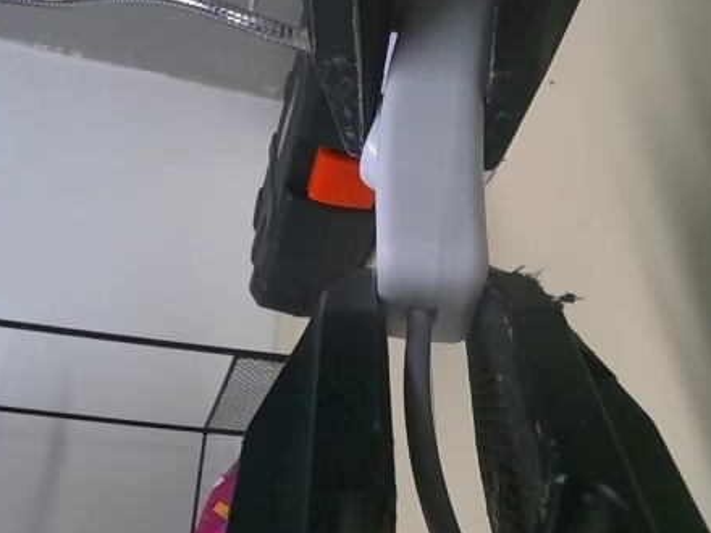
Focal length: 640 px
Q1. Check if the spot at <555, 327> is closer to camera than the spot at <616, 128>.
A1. Yes

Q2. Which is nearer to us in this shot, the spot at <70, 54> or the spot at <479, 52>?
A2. The spot at <479, 52>, by the look of it.

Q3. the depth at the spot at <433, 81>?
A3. Approximately 8.4 centimetres.

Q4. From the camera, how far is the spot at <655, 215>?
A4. Estimated at 16.0 centimetres.

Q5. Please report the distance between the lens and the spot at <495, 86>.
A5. Depth: 8.4 centimetres.

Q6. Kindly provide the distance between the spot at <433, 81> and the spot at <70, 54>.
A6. About 89.1 centimetres apart.

